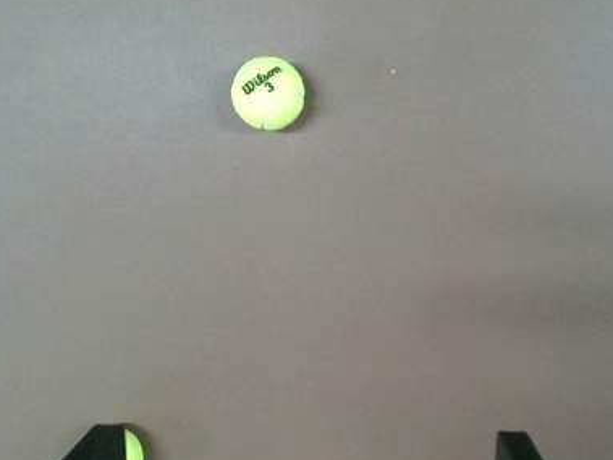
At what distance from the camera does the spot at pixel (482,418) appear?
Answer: 66.4 centimeters.
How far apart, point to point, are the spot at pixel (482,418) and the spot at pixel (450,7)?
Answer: 42.8 centimeters.
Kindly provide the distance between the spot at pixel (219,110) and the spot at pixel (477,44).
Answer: 26.6 centimeters.
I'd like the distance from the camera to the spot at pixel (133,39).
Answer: 63.9 centimeters.
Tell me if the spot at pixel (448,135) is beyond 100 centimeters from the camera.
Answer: No.
